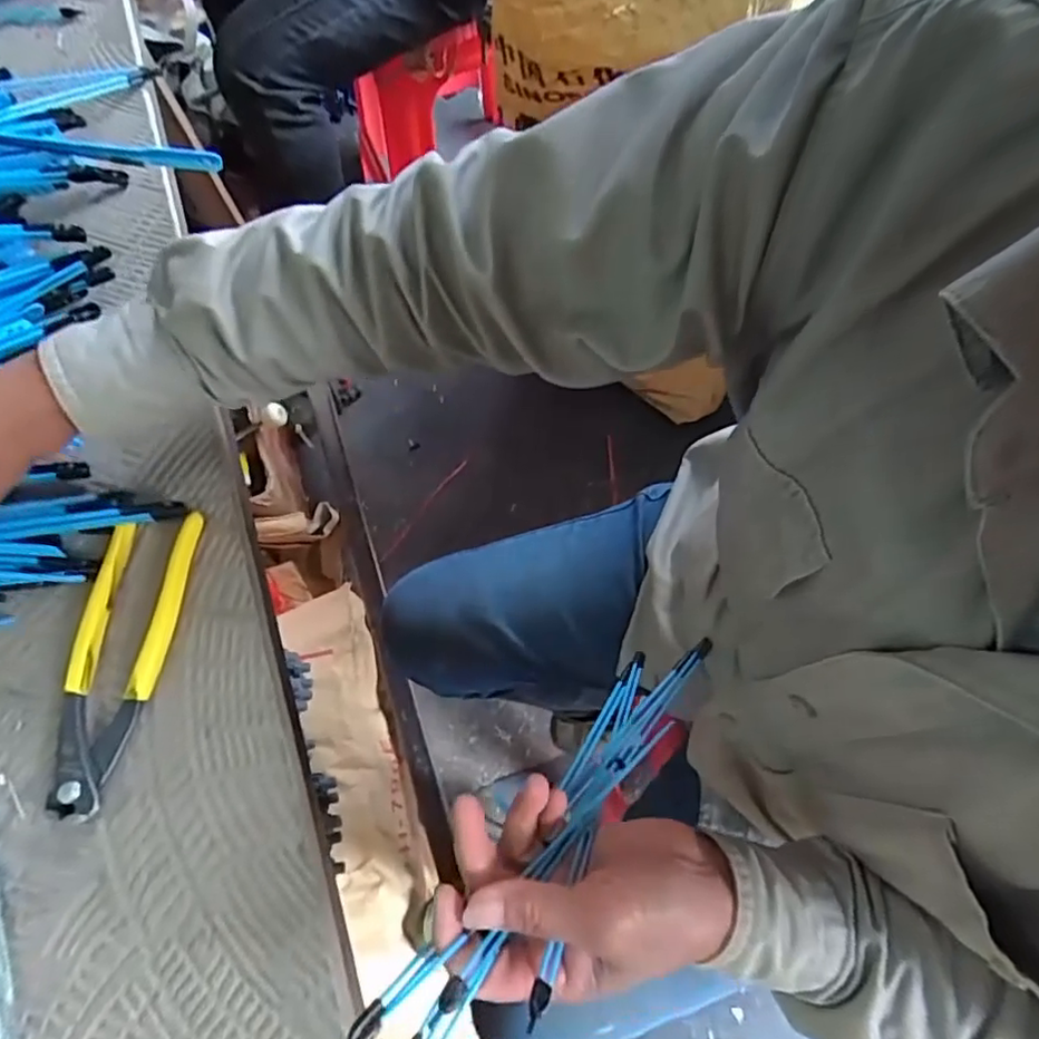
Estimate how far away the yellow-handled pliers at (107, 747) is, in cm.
36.2
